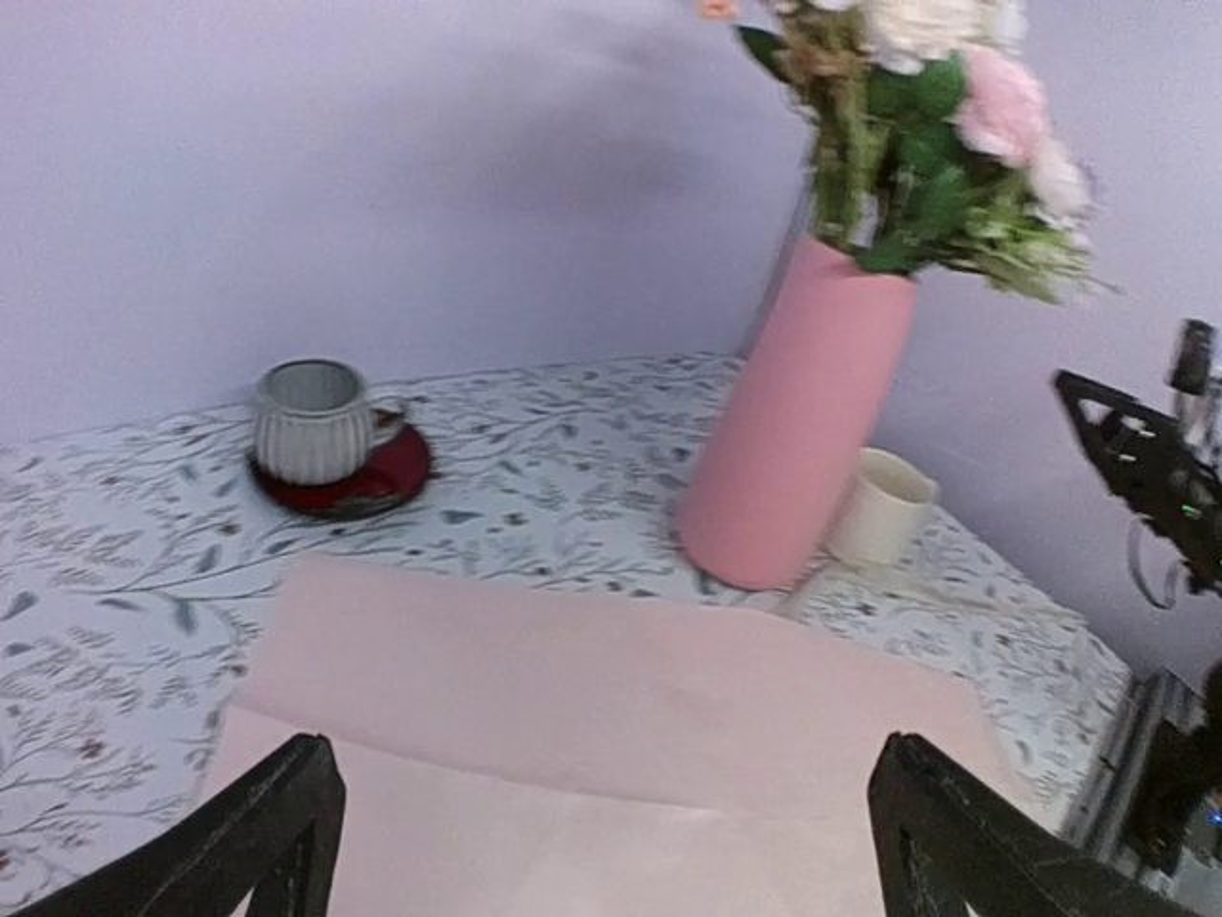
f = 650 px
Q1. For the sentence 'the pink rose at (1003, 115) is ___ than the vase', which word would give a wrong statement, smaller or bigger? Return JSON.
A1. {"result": "bigger"}

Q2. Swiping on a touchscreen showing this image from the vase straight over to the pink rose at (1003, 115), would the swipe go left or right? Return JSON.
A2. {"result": "right"}

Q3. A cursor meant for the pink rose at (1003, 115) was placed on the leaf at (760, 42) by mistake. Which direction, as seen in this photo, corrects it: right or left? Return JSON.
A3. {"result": "right"}

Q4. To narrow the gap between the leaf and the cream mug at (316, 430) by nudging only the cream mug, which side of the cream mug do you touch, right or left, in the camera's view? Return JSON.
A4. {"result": "left"}

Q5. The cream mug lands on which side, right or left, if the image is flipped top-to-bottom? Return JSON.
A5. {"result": "left"}

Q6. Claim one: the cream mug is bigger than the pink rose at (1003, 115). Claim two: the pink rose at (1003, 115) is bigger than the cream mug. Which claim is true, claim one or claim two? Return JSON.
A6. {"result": "claim one"}

